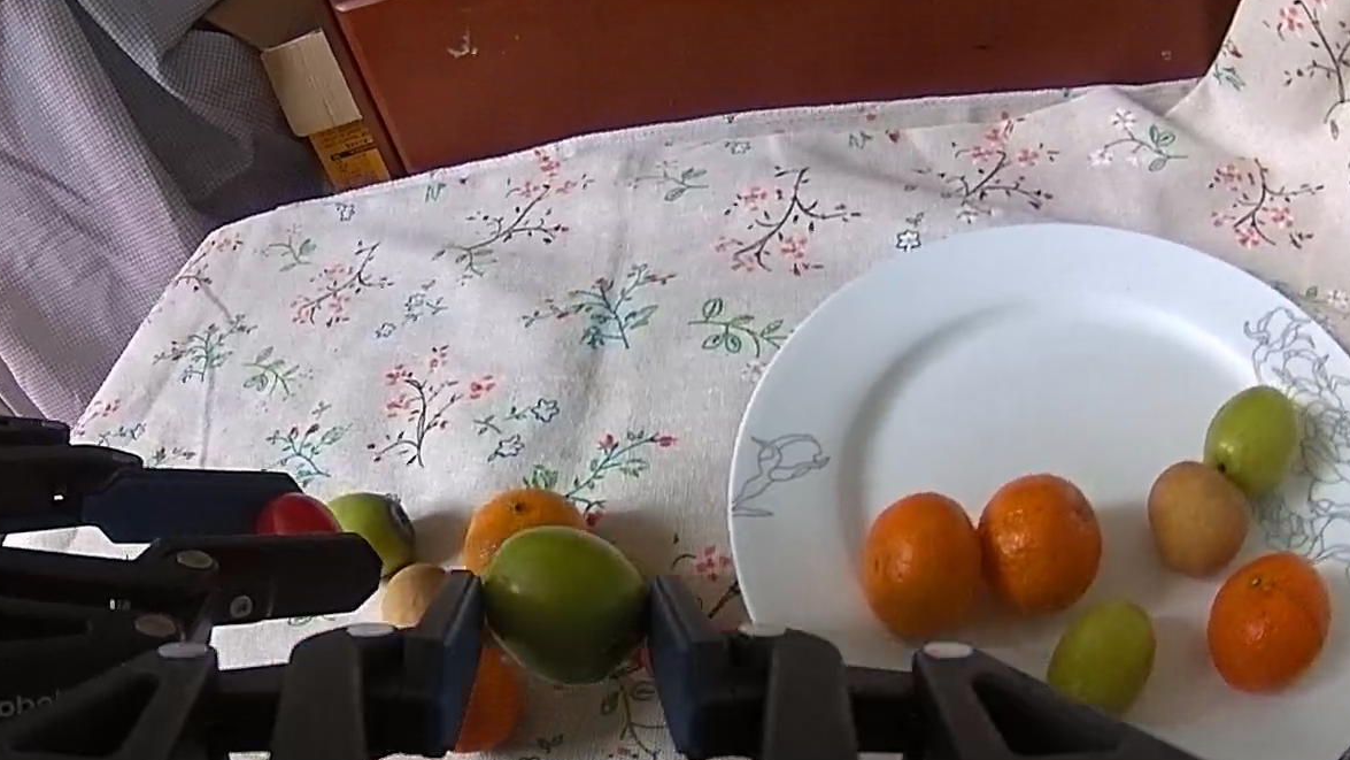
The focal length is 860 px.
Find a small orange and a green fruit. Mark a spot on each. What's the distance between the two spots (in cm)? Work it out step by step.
Small orange: pixel (1041, 534), depth ≈ 16.9 cm
Green fruit: pixel (562, 601), depth ≈ 13.4 cm
Difference in the image plane ≈ 10.8 cm
Depth difference = 16.9 - 13.4 = 3.5 cm
Distance = √(difference in the image plane² + depth difference²) = √(10.8² + 3.5²) = 11.4 cm
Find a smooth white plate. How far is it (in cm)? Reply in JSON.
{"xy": [1079, 352], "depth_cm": 23.2}
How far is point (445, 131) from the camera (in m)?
0.412
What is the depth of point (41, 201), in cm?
55.3
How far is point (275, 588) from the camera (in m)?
0.162
